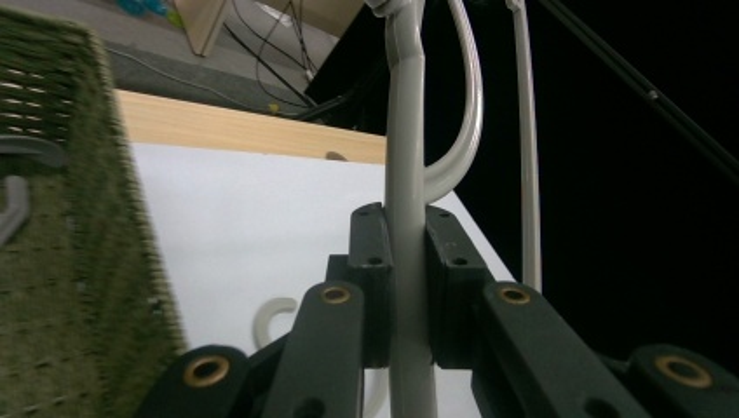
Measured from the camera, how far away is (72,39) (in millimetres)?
231

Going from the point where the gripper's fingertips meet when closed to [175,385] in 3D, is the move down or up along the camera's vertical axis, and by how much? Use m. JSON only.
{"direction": "down", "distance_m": 0.017}

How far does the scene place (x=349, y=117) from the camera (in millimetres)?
1574

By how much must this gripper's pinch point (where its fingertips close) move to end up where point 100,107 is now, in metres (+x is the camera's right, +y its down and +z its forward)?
(-0.167, -0.067, 0.106)

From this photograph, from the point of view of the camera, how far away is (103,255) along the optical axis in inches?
8.56

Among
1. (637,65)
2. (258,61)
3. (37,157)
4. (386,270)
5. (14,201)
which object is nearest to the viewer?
(386,270)

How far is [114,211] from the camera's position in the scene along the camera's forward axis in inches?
8.06

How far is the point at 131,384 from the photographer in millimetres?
190

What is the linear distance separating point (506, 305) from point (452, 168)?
51 mm

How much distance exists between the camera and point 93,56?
9.02 inches

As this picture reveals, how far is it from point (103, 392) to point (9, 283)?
0.088 m

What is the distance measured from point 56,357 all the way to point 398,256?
9.38 inches

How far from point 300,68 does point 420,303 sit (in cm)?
222.8

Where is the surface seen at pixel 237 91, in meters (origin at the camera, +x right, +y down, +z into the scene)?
(-0.581, -0.521, 1.666)

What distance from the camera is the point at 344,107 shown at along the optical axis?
1.581m

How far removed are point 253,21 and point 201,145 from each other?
6.639ft

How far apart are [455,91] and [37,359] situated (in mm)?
1285

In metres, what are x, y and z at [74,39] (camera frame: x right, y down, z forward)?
(-0.182, -0.105, 0.232)

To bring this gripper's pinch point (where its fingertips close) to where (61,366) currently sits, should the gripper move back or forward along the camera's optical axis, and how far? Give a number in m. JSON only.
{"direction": "forward", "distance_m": 0.104}

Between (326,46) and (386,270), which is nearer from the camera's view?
(386,270)

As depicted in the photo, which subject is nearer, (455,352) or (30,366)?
(455,352)

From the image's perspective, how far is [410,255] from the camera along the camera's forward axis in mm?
93

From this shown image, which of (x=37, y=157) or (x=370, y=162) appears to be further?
(x=370, y=162)

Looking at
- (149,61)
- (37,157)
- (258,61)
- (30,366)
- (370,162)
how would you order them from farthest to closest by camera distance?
(258,61), (149,61), (370,162), (37,157), (30,366)

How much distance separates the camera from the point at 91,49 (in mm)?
230

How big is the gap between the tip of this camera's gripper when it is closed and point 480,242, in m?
0.581

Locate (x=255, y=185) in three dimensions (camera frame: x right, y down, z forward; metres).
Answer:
(-0.125, -0.026, 0.416)
